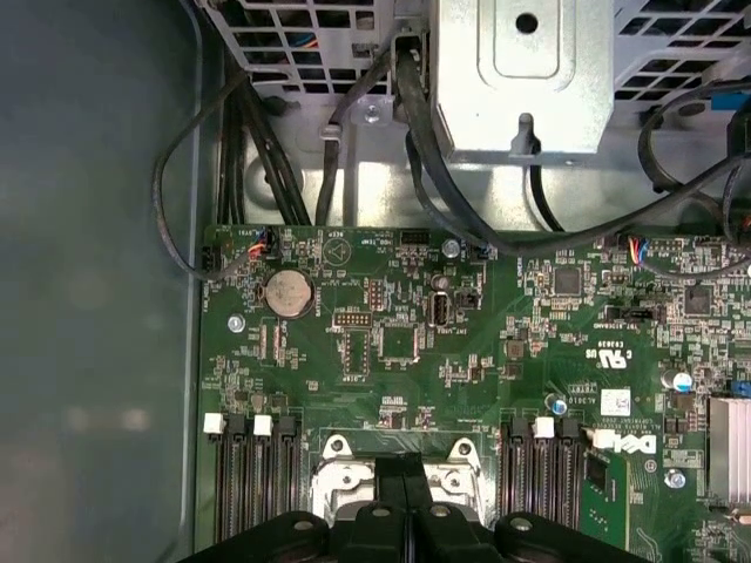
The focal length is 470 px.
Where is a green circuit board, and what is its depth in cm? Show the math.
Position in the image: (392, 343)
Opposite edges: (199, 379), (708, 403)
Size in pixels = √((708 - 199)² + (403 - 379)²) = 510 px
Real size ≈ 22.6 cm
Depth = focal length × real size / size in pixels = 470 × 22.6 / 510 = 20.8 cm
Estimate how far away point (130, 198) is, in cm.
15.4
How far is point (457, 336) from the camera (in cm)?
20.6
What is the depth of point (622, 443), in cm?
20.3
